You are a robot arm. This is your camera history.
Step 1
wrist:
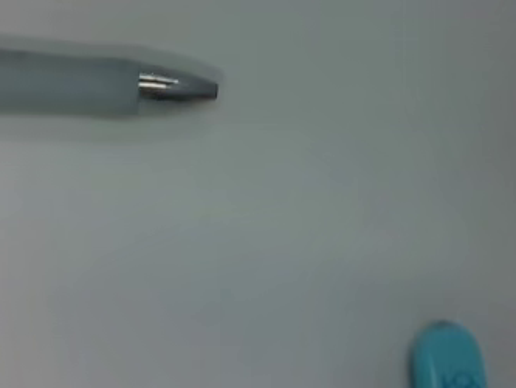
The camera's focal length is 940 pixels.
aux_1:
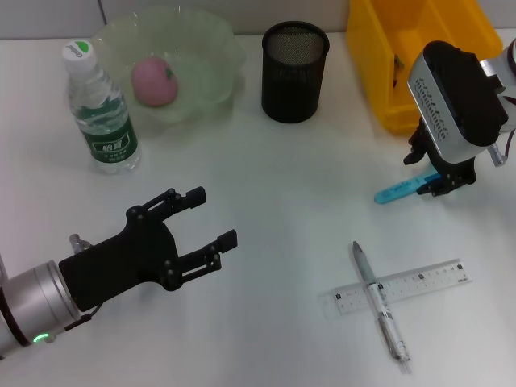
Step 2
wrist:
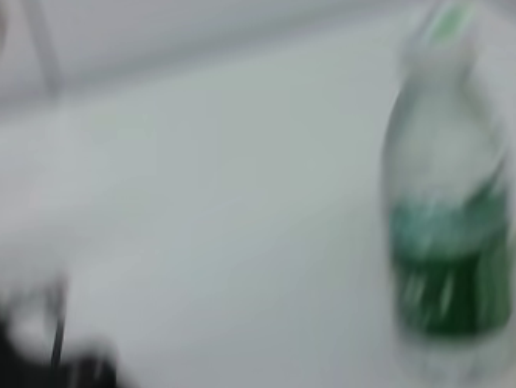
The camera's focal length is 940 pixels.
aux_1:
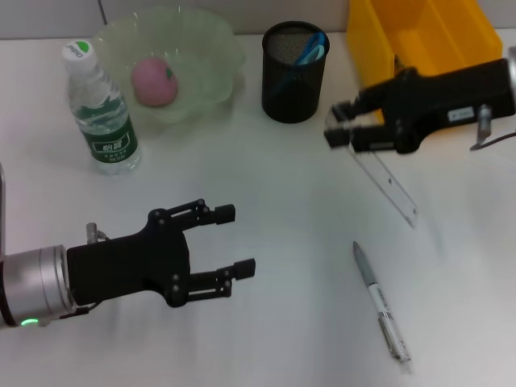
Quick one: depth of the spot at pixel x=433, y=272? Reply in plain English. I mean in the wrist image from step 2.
I'd say 16.8 inches.
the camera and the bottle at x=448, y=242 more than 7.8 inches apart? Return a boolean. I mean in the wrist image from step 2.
true
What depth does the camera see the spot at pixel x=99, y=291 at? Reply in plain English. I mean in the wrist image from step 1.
Maybe 8.3 inches.
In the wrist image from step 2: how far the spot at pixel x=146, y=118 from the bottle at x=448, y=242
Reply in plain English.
Straight line: 15.9 inches.
